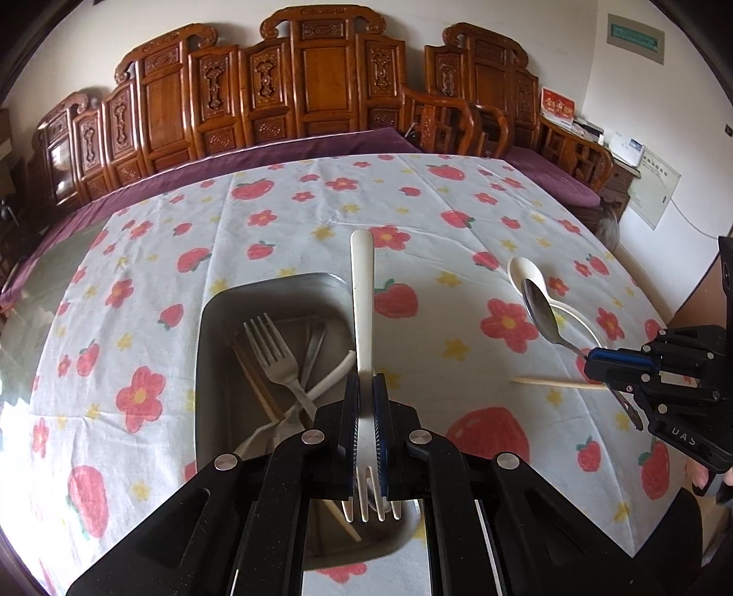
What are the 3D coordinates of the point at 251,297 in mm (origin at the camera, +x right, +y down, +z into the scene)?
(-97, -13, 226)

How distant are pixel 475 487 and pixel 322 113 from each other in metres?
1.260

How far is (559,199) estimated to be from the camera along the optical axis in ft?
2.589

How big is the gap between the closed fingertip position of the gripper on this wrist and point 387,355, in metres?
0.117

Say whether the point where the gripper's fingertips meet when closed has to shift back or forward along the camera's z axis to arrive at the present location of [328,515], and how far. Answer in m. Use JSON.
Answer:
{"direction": "forward", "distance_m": 0.029}

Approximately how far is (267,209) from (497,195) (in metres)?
0.415

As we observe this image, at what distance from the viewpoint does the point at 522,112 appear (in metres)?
1.057

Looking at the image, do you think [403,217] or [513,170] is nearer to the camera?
[403,217]

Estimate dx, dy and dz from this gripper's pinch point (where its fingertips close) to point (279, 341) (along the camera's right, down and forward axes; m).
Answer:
(-0.069, -0.011, 0.088)

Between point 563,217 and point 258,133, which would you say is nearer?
point 563,217

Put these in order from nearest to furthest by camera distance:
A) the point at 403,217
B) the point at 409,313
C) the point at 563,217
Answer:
the point at 409,313, the point at 403,217, the point at 563,217

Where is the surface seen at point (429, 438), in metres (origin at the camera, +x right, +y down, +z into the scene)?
(0.019, 0.038, 0.078)

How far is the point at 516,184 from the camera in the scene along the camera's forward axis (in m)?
0.523

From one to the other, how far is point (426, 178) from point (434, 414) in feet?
1.444

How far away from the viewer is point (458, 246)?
13.80 inches

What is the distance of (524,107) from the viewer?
1039mm

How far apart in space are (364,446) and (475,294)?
230mm

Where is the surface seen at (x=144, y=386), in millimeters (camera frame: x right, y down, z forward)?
(-217, 73, 206)

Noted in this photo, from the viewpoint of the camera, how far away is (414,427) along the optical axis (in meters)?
0.086

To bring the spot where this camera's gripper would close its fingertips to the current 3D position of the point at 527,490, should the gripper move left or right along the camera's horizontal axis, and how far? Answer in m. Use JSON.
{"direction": "right", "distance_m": 0.042}

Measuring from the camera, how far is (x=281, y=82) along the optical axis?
0.821m

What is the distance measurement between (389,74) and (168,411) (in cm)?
133.7

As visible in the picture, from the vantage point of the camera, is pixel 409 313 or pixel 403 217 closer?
pixel 409 313

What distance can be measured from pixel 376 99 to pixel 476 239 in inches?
39.38

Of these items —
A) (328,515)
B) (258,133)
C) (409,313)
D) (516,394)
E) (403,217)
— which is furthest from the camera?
(258,133)

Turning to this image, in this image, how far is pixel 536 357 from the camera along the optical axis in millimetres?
247

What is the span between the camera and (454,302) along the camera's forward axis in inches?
11.36
